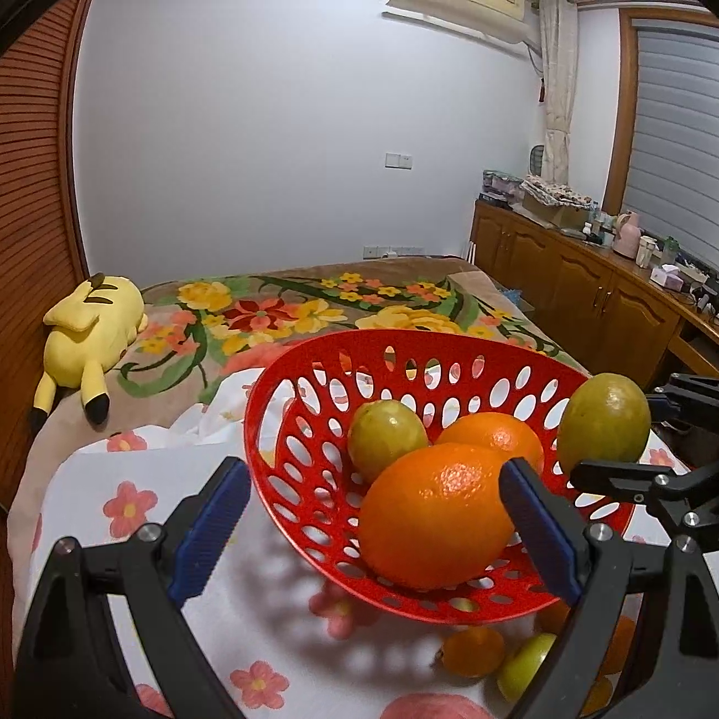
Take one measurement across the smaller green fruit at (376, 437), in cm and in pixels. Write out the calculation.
True span: about 5.6 cm
Edge pixels: (349, 455), (414, 412)
Apparent span = sqrt((414 - 349)^2 + (455 - 412)^2) = 78 px
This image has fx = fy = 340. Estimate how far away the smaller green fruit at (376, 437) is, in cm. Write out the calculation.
Distance = focal length * true span / apparent span = 340 * 5.6 / 78 = 24.4 cm
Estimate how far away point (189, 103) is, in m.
1.162
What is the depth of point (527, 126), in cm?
174.4
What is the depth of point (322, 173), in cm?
168.6
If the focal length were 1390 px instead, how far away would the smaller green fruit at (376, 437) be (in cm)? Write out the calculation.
Distance = focal length * true span / apparent span = 1390 * 5.6 / 78 = 99.8 cm
